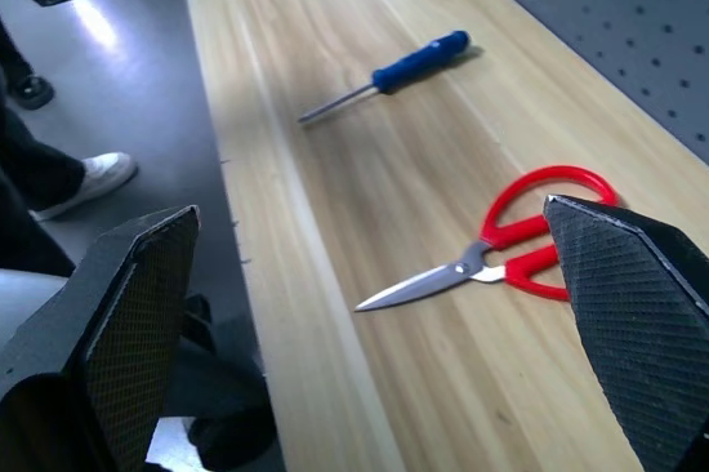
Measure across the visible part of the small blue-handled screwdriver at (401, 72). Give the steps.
Physical size ≈ 15.5 cm
Endpoints: (300, 123), (468, 39)
Apparent size = √((468 − 300)² + (123 − 39)²) = 188 px
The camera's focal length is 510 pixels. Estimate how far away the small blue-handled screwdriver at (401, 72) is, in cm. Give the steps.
Depth = focal length × physical size / apparent size = 510 × 15.5 / 188 = 42.0 cm
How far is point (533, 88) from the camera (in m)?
0.379
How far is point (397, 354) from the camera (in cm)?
27.4
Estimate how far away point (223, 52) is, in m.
0.506
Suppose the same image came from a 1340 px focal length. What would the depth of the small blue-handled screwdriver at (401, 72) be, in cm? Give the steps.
Depth = focal length × physical size / apparent size = 1340 × 15.5 / 188 = 110.5 cm
